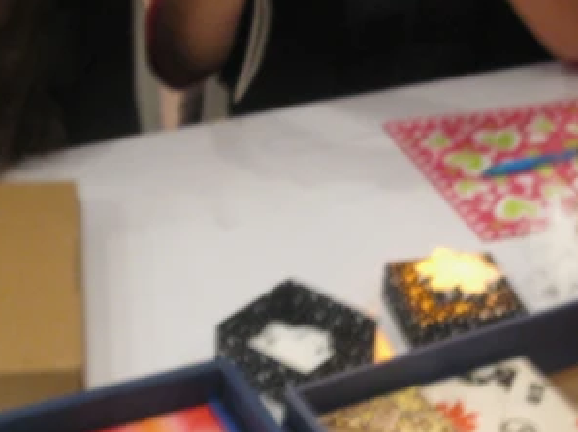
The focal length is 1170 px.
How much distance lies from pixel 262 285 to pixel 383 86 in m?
0.54

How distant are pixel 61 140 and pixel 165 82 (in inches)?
7.9

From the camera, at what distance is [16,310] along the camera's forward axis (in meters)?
0.93

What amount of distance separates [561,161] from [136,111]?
545 mm

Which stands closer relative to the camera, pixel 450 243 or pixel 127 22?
pixel 450 243

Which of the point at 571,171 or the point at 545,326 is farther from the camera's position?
the point at 571,171

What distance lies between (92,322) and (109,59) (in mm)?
510

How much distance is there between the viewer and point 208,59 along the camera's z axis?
1419 millimetres

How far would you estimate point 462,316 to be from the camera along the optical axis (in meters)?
0.98

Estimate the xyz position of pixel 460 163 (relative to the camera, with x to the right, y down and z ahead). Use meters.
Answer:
(0.18, -0.06, 1.24)

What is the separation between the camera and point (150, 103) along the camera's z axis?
5.88 feet

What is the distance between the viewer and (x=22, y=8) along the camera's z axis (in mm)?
1271

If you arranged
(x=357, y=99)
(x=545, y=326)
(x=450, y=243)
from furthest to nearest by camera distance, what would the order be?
(x=357, y=99), (x=450, y=243), (x=545, y=326)

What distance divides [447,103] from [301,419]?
620 mm

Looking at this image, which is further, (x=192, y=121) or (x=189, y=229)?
(x=192, y=121)

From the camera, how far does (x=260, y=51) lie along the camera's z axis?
1.47 metres

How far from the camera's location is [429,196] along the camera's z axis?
119 cm

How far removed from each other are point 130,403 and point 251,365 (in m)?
0.12

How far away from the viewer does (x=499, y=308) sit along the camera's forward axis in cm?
98

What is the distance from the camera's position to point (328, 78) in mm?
1528

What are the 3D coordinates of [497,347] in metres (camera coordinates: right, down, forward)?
(0.17, 0.11, 0.93)

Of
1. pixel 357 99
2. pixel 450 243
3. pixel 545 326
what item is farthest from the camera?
pixel 357 99

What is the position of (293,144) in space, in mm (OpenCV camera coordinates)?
(6, -77, 1281)
